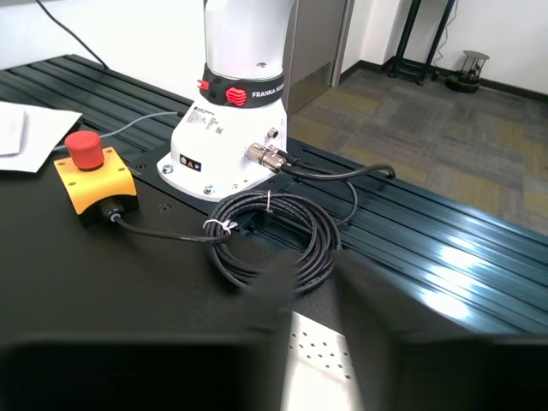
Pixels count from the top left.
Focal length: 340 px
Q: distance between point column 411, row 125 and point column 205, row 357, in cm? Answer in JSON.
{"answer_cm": 288.5}

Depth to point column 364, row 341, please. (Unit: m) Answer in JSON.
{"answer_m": 0.073}

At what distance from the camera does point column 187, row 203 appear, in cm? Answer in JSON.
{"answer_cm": 45.4}

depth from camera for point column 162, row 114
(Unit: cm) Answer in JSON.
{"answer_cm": 64.6}

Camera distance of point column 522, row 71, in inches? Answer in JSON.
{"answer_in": 124.0}

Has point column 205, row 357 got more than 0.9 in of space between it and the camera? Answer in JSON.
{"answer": true}

